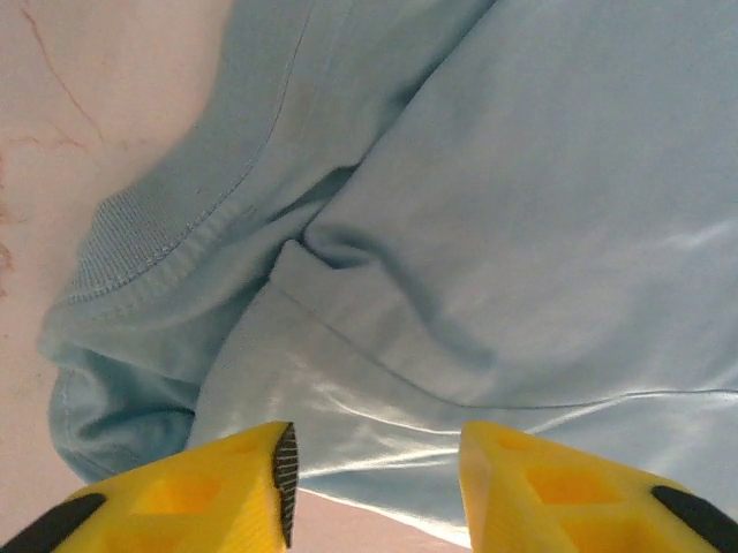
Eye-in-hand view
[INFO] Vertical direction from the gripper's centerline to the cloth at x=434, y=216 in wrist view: up
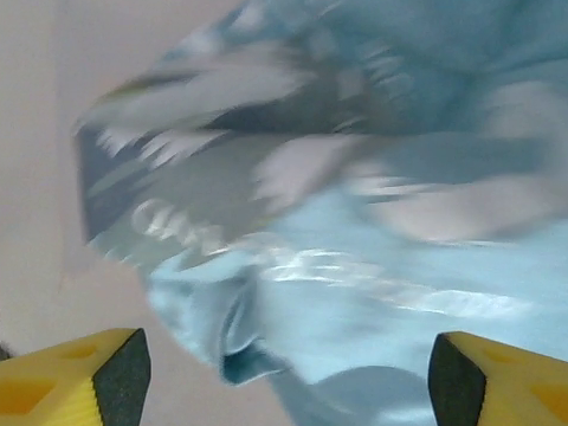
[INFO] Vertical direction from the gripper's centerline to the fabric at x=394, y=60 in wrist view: up
